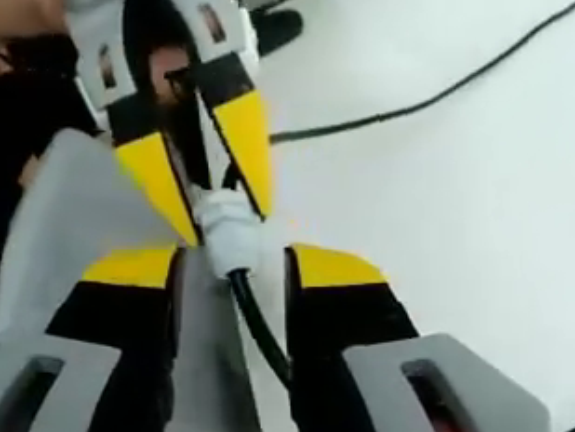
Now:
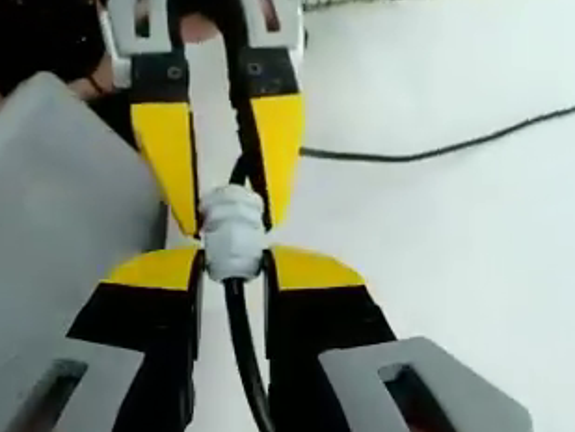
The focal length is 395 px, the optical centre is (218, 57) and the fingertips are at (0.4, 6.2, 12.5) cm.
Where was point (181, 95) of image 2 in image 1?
[153, 127]
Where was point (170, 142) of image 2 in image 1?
[153, 170]
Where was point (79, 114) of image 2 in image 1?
[106, 158]
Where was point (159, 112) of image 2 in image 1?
[138, 148]
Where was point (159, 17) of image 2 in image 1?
[120, 65]
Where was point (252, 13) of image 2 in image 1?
[198, 31]
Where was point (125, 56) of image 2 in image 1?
[101, 109]
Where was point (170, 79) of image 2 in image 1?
[142, 115]
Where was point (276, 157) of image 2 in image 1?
[248, 153]
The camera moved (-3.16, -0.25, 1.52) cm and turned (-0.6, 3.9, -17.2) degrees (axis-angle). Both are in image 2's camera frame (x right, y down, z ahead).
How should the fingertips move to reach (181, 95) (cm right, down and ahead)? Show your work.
Match in image 1: (153, 127)
Lens distortion: small
With the camera's turn undone = (153, 127) rotated by (0.6, -3.9, 17.2) degrees = (108, 97)
Parallax in x = 108 − 181 = -73 px
Pixels from centre = 108 − 218 = -110 px
Depth = (focal length × move right − pixels from centre × move ahead) ÷ parallax = (395 × (-3.16) − (-110) × 1.52) ÷ (-73) = (-1248.2 − (-167.2)) ÷ (-73) = -1081 ÷ (-73) = 14.8 cm
Right of the camera = (x − centre x) × depth ÷ focal length = (181 − 218) × 14.8 ÷ 395 = -1.4 cm
Down from the camera = (y − centre y) × depth ÷ focal length = (95 − 57) × 14.8 ÷ 395 = 1.4 cm
From the fingertips = (right, down, depth) − fingertips = (-1.4, 1.4, 14.8) − (0.4, 6.2, 12.5) = (-1.8, -4.8, 2.3) cm
Would the fingertips close on that exact spot? no
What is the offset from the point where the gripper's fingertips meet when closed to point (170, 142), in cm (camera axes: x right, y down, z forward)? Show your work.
Match in image 1: (153, 170)
Lens distortion: small
With the camera's turn undone = (153, 170) rotated by (0.6, -3.9, 17.2) degrees = (95, 139)
Parallax in x = 95 − 170 = -75 px
Pixels from centre = 95 − 218 = -123 px
Depth = (focal length × move right − pixels from centre × move ahead) ÷ parallax = (395 × (-3.16) − (-123) × 1.52) ÷ (-75) = (-1248.2 − (-186.96)) ÷ (-75) = -1061.24 ÷ (-75) = 14.1 cm
Right of the camera = (x − centre x) × depth ÷ focal length = (170 − 218) × 14.1 ÷ 395 = -1.7 cm
Down from the camera = (y − centre y) × depth ÷ focal length = (142 − 57) × 14.1 ÷ 395 = 3.0 cm
From the fingertips = (right, down, depth) − fingertips = (-1.7, 3.0, 14.1) − (0.4, 6.2, 12.5) = (-2.1, -3.2, 1.6) cm
Would the fingertips close on that exact spot? no
